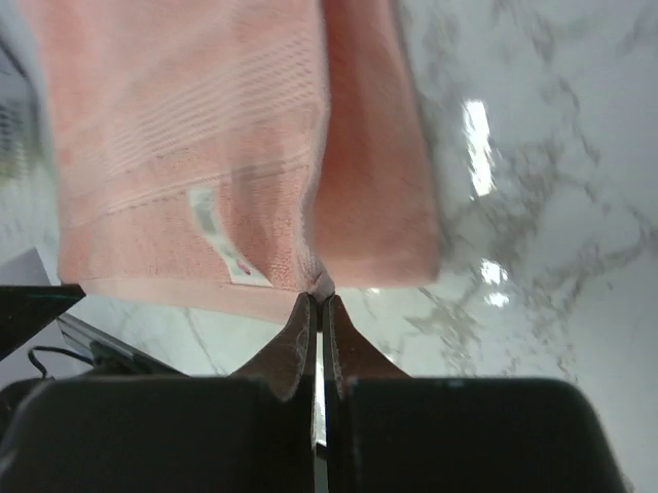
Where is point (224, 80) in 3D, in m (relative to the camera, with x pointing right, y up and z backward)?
(-0.053, 0.086, -0.206)

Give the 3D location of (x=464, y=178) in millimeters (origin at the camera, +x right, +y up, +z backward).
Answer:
(51, 26, -150)

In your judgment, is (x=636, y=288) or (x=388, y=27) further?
(x=388, y=27)

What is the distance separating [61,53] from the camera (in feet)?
1.021

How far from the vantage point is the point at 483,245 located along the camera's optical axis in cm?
15.4

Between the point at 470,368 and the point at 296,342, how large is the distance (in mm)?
110

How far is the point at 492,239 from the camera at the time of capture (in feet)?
0.493

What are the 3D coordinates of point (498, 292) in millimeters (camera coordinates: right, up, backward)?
(67, -17, -156)

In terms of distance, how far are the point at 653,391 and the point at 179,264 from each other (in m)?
0.255

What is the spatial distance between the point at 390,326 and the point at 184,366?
278 mm

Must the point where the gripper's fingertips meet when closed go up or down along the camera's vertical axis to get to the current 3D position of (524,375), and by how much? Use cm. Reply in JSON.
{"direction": "down", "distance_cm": 3.2}

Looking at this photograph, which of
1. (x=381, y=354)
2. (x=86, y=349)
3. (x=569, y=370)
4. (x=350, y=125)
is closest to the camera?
(x=381, y=354)

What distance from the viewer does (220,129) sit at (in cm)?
21.7

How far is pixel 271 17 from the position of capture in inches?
6.95

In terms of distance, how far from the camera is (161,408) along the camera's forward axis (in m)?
0.033

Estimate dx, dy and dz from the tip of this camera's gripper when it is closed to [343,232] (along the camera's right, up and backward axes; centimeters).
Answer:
(1.0, 2.8, -4.3)

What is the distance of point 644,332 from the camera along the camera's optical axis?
5.02 inches

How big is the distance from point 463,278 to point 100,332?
56.8cm

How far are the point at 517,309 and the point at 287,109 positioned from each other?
0.430 ft

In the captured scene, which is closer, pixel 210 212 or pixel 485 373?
pixel 485 373

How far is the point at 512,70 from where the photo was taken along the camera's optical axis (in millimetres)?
128

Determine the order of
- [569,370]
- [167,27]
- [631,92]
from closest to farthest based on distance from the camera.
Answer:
[631,92] < [569,370] < [167,27]

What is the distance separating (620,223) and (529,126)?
0.134 feet

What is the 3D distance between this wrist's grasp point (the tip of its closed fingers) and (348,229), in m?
0.052

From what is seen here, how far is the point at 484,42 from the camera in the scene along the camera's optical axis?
0.130m

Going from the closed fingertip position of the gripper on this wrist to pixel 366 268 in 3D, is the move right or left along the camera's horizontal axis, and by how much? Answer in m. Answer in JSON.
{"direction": "right", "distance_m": 0.021}

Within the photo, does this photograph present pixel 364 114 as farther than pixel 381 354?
Yes
